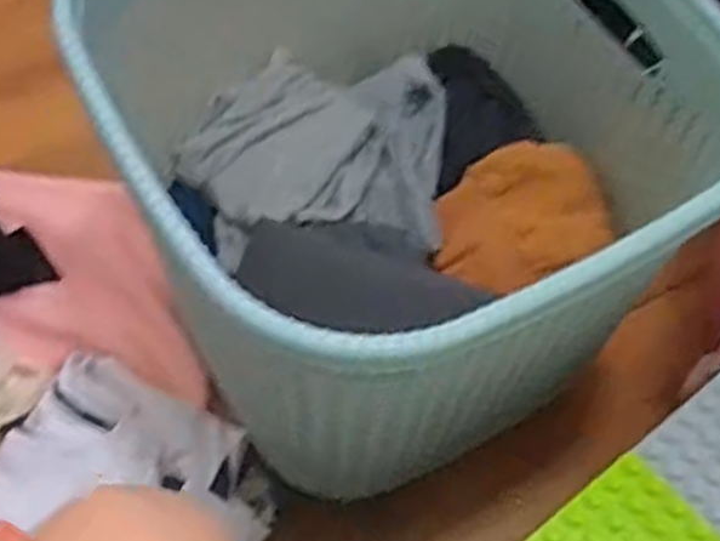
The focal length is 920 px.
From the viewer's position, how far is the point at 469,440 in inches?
32.16

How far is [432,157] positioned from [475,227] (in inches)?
2.78

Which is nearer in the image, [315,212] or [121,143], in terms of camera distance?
[121,143]

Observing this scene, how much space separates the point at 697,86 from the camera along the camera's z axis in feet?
2.178

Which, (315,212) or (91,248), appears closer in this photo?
(315,212)

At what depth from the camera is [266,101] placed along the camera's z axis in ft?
2.726

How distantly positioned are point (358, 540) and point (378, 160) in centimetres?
32.7

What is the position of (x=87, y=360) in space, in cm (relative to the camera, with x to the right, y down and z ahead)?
(-24.0, 8.0, 81.5)

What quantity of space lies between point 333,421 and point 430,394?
8.9cm

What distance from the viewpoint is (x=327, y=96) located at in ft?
2.706

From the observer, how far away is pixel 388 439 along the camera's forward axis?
812 millimetres

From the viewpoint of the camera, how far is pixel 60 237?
94.3 cm

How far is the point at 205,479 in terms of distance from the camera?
782 millimetres

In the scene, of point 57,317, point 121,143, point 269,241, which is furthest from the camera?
point 57,317

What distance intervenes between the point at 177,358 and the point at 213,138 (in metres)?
0.209

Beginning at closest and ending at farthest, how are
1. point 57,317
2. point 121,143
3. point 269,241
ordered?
point 121,143 → point 269,241 → point 57,317

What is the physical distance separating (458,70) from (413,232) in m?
0.181

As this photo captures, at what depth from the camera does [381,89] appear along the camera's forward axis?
811 millimetres

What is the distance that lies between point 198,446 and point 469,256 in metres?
0.285

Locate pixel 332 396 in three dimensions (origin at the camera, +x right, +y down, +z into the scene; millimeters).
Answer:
(-24, 112, 816)

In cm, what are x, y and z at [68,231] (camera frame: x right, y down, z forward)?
(-30.0, -4.0, 95.1)

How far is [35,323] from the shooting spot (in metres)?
0.856

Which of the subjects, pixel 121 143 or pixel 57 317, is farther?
pixel 57 317
